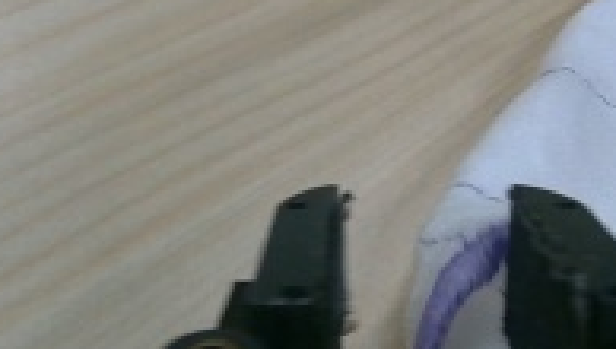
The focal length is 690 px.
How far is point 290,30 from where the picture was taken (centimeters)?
18.6
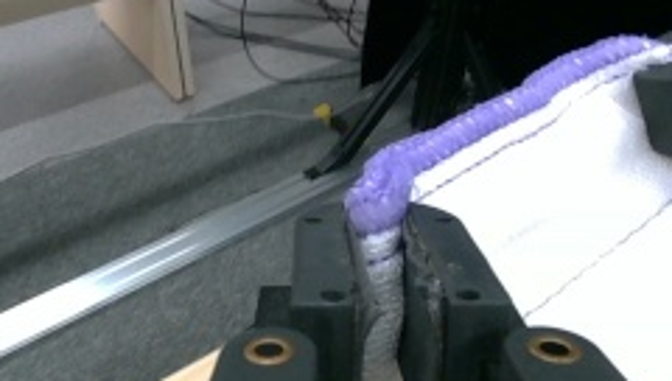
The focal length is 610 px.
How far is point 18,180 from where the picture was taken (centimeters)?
137.0
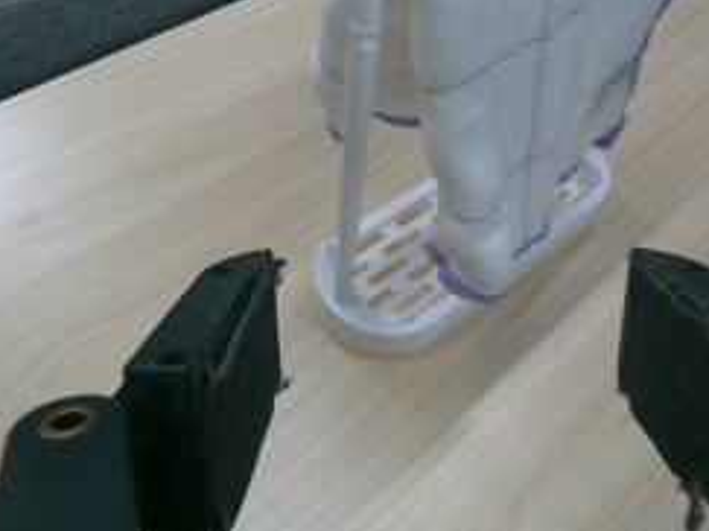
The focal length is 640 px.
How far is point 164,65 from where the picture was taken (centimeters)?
37.8
